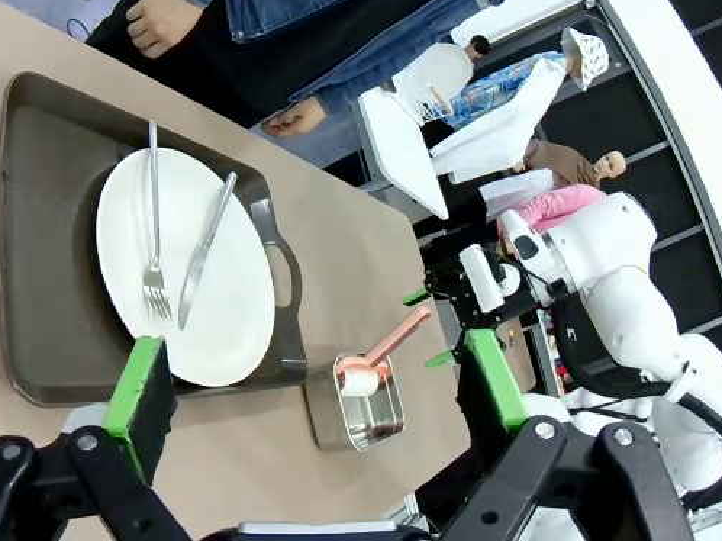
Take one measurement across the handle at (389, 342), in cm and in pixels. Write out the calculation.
Physical size ≈ 10.7 cm
Opposite edges: (368, 362), (428, 307)
Size in the image = √((428 − 368)² + (362 − 307)²) = 81 px
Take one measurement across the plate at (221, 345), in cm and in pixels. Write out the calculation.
Physical size ≈ 25.1 cm
Opposite edges: (129, 156), (240, 379)
Size in the image = √((240 − 129)² + (379 − 156)²) = 249 px
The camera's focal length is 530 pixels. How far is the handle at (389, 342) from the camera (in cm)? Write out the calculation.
Depth = focal length × physical size ÷ size in the image = 530 × 10.7 ÷ 81 = 70.0 cm
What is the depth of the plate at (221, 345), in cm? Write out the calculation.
Depth = focal length × physical size ÷ size in the image = 530 × 25.1 ÷ 249 = 53.4 cm
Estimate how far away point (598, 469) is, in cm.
8.8
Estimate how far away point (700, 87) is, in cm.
325.7
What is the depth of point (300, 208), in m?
0.828
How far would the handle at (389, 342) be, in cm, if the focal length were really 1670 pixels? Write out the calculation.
Depth = focal length × physical size ÷ size in the image = 1670 × 10.7 ÷ 81 = 220.6 cm
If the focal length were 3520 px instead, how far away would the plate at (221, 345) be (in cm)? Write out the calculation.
Depth = focal length × physical size ÷ size in the image = 3520 × 25.1 ÷ 249 = 354.8 cm
